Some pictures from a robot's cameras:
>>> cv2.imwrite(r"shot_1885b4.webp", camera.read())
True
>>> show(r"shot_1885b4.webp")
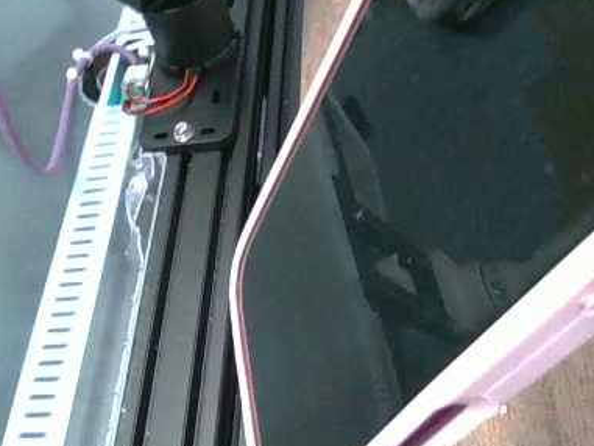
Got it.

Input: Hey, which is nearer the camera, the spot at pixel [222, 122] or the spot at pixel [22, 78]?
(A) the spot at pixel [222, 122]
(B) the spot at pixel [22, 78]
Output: A
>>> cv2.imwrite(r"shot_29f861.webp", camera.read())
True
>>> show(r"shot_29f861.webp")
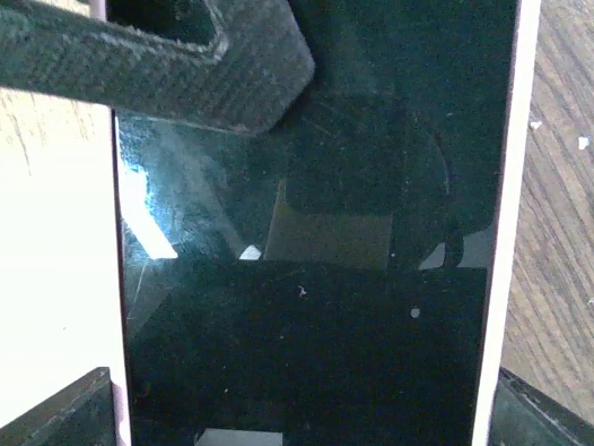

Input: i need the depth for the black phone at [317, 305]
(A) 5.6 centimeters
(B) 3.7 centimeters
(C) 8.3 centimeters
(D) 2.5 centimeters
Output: C
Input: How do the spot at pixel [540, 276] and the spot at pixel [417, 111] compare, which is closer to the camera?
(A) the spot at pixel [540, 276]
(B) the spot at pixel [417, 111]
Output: B
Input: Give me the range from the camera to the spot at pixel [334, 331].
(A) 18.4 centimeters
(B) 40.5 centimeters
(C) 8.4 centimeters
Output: C
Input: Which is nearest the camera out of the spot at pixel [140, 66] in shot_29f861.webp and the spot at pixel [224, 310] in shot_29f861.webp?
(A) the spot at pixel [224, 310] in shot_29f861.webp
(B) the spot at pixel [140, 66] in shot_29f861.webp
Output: B
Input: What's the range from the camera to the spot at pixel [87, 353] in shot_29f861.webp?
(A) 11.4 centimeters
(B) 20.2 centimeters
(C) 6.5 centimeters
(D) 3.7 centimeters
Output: B
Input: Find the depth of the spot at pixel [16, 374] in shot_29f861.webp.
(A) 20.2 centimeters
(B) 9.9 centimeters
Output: A
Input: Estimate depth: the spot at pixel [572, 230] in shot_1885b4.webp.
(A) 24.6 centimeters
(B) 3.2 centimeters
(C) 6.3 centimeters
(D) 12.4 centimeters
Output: C
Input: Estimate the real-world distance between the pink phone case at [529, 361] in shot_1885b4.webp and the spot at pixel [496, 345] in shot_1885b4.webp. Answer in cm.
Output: 0.5 centimeters
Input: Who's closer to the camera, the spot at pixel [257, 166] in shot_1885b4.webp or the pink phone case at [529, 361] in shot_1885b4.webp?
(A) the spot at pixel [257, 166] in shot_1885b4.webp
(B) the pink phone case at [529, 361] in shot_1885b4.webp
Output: B
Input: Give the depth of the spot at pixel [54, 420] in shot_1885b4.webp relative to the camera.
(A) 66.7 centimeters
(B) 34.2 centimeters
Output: B
